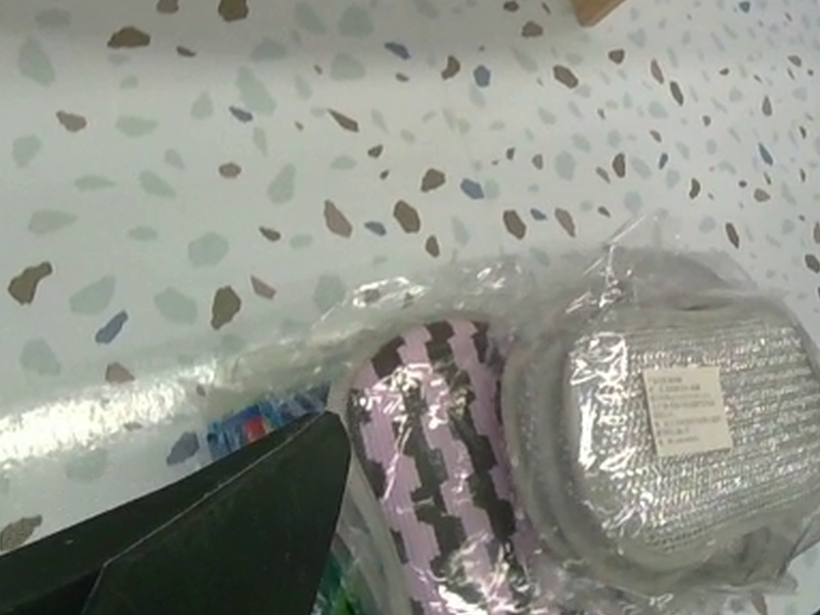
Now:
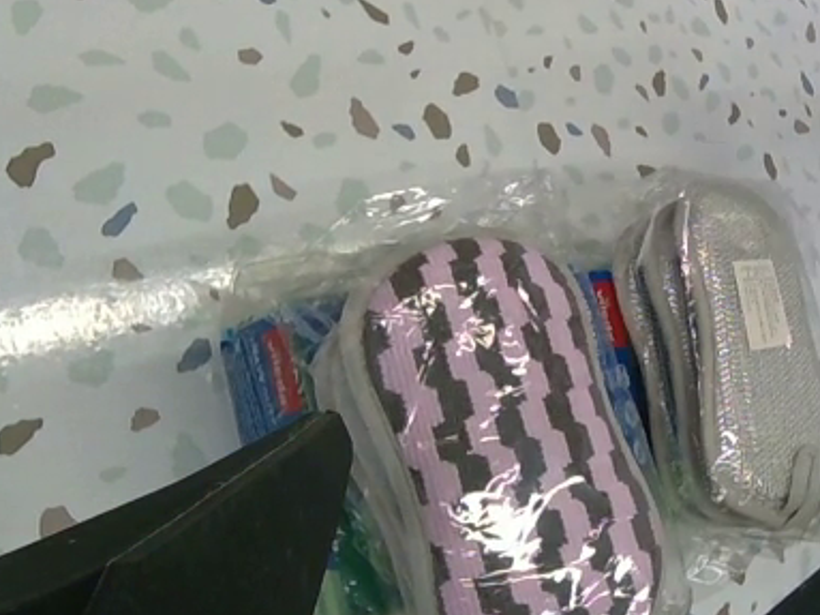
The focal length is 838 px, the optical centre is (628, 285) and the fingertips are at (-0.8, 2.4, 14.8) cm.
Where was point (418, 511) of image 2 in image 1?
[399, 568]
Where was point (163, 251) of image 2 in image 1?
[153, 354]
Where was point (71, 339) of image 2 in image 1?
[68, 440]
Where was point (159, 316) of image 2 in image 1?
[149, 414]
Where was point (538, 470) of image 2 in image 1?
[509, 529]
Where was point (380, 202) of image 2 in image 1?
[362, 293]
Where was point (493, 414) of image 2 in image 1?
[466, 479]
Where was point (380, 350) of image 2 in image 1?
[362, 424]
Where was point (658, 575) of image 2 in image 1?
out of view
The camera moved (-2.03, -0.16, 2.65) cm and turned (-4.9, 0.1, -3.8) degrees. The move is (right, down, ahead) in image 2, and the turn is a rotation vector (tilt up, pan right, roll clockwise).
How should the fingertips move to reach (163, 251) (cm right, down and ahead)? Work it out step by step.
Match in image 1: (153, 354)
Lens distortion: small, but there's too little parallax to triangulate reliably
Depth ~ 31.9 cm
Right of the camera ~ -17.9 cm
Down from the camera ~ -1.3 cm
Offset = (right, down, depth) - fingertips = (-17.9, -1.3, 31.9) - (-0.8, 2.4, 14.8) = (-17.1, -3.7, 17.1) cm
Between the fingers? no
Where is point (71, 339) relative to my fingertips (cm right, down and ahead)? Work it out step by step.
Match in image 1: (68, 440)
Lens distortion: small
Without the rotation = (68, 440) rotated by (4.9, -0.1, 3.8) degrees = (65, 330)
Shift in y = 330 - 339 = -9 px, too small to triangulate
Depth ~ 29.3 cm
Right of the camera ~ -19.7 cm
Down from the camera ~ 1.9 cm
Offset = (right, down, depth) - fingertips = (-19.7, 1.9, 29.3) - (-0.8, 2.4, 14.8) = (-18.9, -0.5, 14.5) cm
Between the fingers? no
